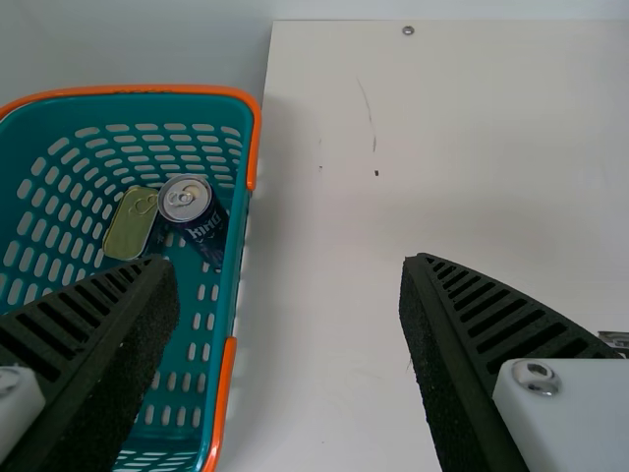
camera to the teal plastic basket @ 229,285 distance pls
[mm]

Approximately 290 mm.

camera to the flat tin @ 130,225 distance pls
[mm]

Approximately 489 mm.

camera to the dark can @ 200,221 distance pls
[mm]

Approximately 377 mm.

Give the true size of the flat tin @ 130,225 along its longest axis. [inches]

About 4.0 in, I think.

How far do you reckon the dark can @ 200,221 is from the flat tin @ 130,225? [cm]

That's roughly 16.7 cm.

